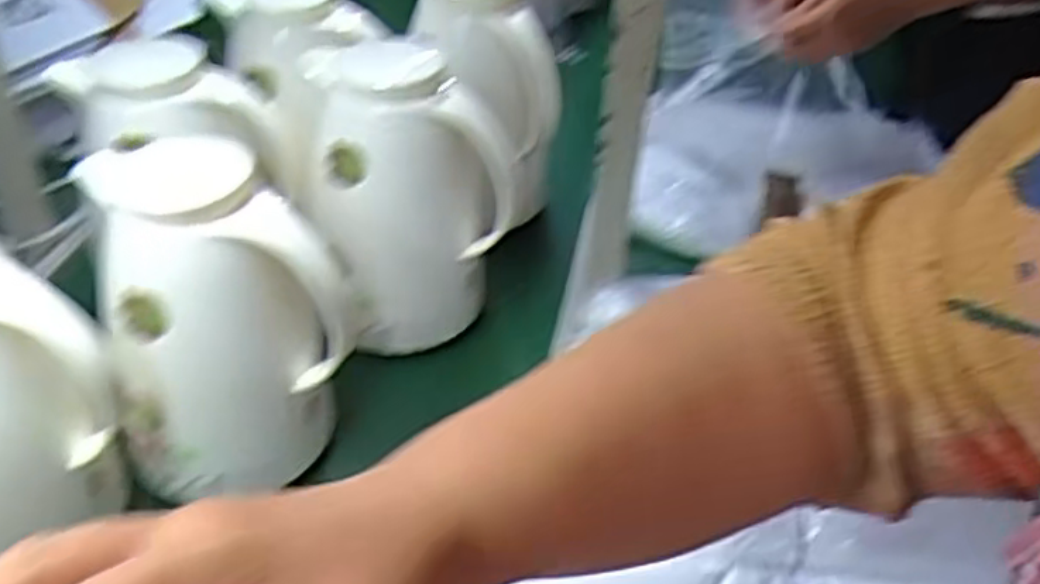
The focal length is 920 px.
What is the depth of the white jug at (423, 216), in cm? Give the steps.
Opposite edges: (409, 38), (409, 356)
Real size: about 27.5 cm
Size in the image = 356 - 38 = 318 px
Distance = focal length * real size / size in the image = 920 * 27.5 / 318 = 79.6 cm
